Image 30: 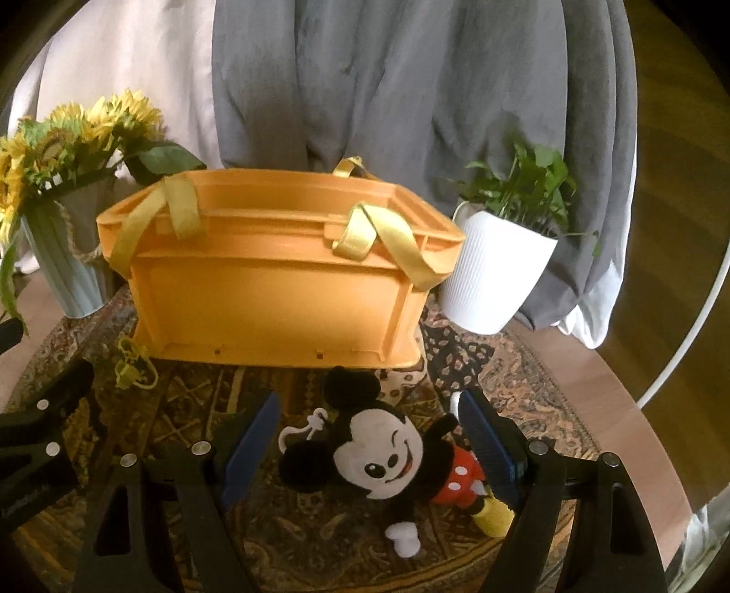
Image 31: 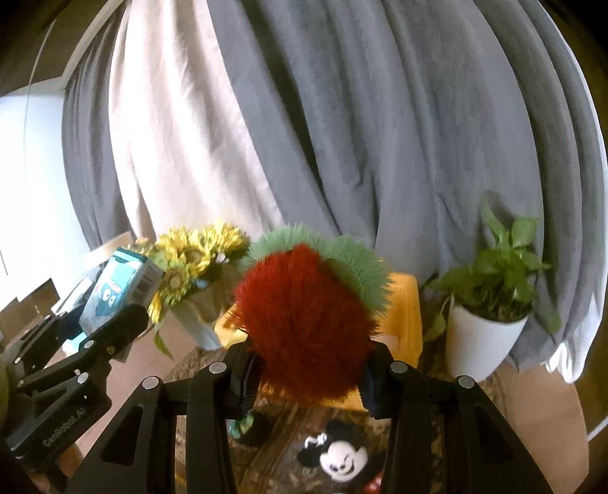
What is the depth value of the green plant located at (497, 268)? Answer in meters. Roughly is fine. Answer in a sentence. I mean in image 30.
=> The depth is 0.29 metres.
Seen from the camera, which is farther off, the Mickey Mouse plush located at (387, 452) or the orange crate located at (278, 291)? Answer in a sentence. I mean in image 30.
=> The orange crate sits farther back.
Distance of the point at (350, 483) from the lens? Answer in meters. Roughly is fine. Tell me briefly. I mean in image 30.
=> Close to 0.15 metres.
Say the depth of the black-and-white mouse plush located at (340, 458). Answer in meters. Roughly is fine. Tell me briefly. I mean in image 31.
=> Depth: 0.20 metres.
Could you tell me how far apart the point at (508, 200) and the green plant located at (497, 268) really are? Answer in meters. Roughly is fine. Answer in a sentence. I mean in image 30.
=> They're about 0.08 metres apart.
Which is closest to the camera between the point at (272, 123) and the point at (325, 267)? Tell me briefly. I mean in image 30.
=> Closer: the point at (325, 267)
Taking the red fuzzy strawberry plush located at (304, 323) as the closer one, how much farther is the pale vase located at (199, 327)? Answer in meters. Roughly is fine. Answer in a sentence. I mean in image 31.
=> It's 0.36 metres farther away.
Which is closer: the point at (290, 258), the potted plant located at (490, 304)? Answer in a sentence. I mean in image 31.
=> The point at (290, 258) sits closer.
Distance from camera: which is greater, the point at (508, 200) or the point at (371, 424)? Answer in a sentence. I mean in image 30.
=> It's the point at (508, 200).
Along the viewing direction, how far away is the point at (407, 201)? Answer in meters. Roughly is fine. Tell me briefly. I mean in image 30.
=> About 0.29 metres from the camera.
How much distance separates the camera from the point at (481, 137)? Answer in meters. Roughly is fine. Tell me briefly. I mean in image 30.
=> Around 0.33 metres.
